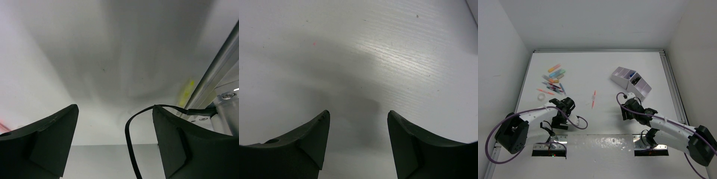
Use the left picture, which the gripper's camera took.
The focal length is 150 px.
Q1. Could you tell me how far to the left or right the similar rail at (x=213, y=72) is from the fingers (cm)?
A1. 8.7 cm right

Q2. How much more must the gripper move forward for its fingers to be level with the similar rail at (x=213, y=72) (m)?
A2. about 0.010 m

